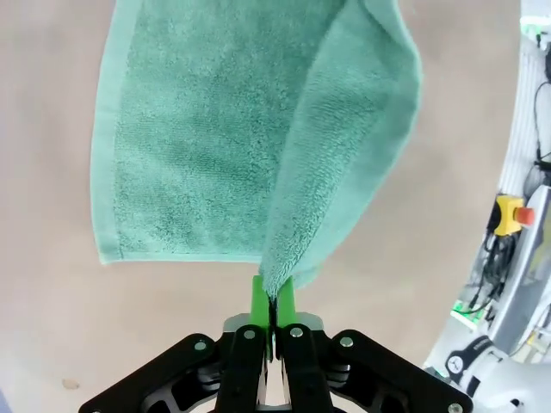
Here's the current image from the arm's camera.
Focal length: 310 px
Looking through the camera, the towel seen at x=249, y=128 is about 0.222 m away.
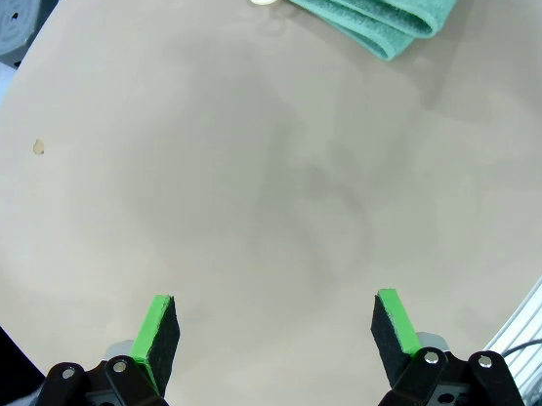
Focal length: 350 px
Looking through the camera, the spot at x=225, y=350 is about 0.320 m away.
